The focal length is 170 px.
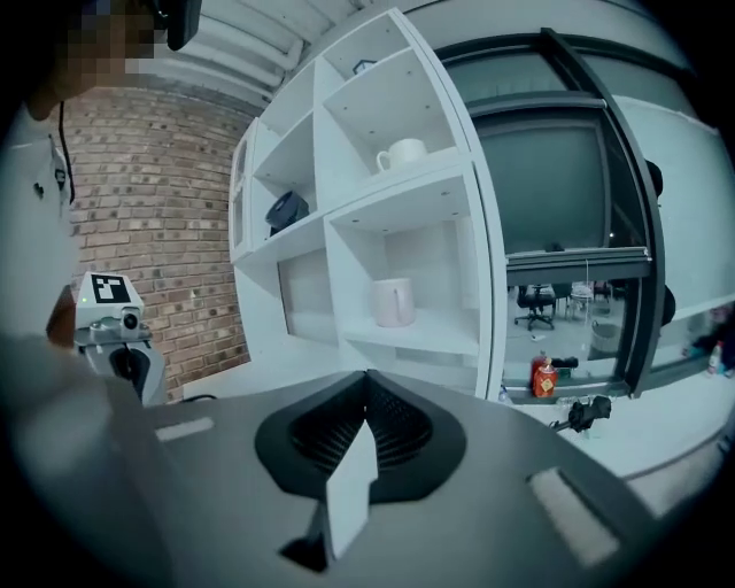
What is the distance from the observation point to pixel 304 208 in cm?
54.1

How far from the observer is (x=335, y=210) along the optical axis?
32.8cm

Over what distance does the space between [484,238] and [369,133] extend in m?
0.522

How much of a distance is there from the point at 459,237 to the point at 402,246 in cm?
19.5

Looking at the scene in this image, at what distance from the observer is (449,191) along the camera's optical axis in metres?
0.243

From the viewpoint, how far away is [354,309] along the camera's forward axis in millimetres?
392

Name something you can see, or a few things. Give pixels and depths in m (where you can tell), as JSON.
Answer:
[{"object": "cup", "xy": [392, 303], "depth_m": 0.329}, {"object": "red bottle", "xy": [543, 377]}]

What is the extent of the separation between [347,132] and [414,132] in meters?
0.213

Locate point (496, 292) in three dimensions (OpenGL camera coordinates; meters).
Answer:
(0.162, -0.005, -0.192)

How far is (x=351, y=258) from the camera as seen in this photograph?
395mm

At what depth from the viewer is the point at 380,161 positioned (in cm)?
30.3

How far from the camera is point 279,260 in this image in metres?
0.885

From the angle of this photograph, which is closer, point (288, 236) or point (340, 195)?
point (340, 195)

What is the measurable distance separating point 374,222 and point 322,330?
61.7 centimetres

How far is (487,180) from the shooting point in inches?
7.02

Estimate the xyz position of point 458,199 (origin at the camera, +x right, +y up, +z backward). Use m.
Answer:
(0.162, 0.160, -0.272)

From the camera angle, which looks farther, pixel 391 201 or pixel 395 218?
pixel 395 218

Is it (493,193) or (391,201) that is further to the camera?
(391,201)
